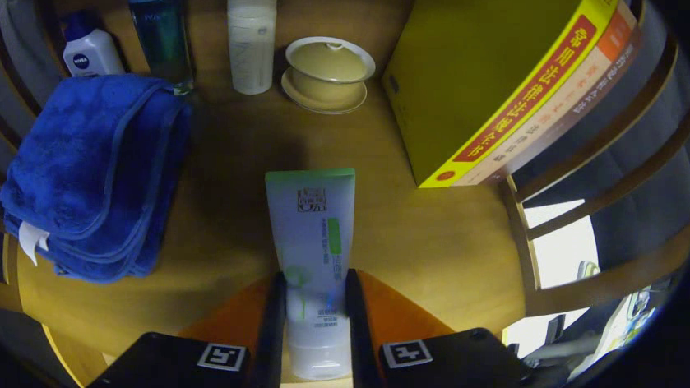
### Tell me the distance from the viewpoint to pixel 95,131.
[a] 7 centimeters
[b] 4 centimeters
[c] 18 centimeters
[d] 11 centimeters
[d] 11 centimeters

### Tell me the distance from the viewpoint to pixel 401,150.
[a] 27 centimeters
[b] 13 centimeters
[a] 27 centimeters

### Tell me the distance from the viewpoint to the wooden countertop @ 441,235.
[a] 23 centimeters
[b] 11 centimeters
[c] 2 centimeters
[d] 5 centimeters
[a] 23 centimeters

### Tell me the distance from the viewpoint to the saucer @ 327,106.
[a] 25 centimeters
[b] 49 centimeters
[a] 25 centimeters

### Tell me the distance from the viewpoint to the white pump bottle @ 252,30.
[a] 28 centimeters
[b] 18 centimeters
[b] 18 centimeters

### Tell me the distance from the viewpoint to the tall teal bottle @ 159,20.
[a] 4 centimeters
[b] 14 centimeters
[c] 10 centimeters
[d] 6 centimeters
[b] 14 centimeters

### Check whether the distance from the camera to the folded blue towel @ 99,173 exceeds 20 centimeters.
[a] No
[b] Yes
[a] No

